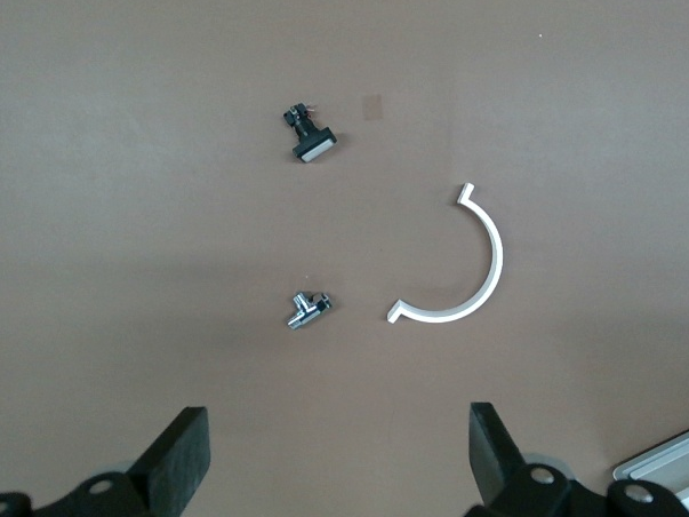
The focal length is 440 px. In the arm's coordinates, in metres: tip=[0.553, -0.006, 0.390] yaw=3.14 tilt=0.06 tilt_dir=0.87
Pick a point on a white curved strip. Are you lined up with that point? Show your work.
White curved strip: at (402, 308)
Spot straight below the gripper: (372, 256)
Offset right in the picture ~ 0.037 m
Offset up in the picture ~ -0.063 m
Picture right, in the arm's axes = (cos(yaw), sin(yaw)) = (cos(3.14), sin(3.14)) = (-1.000, 0.002)
Picture up, in the arm's axes = (-sin(yaw), cos(yaw)) = (-0.002, -1.000)
Move = offset right * picture right + offset up * picture up = 0.037 * (-1.000, 0.002) + (-0.063) * (-0.002, -1.000) = (-0.037, 0.063) m
New position = tip + move = (0.553, -0.006) + (-0.037, 0.063) = (0.516, 0.057) m
Distance to move = sqrt((-0.037)**2 + 0.063**2) = 0.073 m
Lined up (within 0.02 m)? 0.073 >= 0.02, so no
